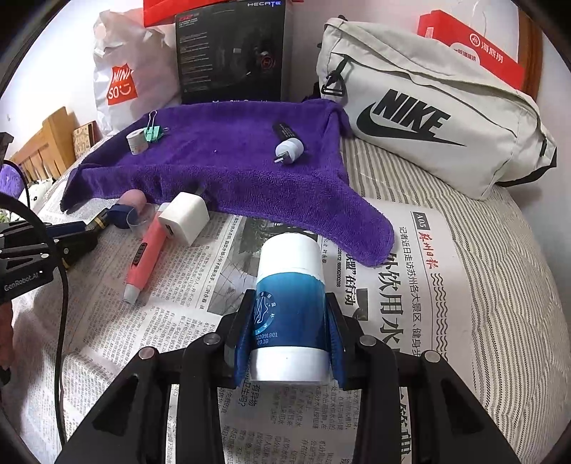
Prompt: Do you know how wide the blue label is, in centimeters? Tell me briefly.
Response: In reality, the blue label is 3.2 cm wide.

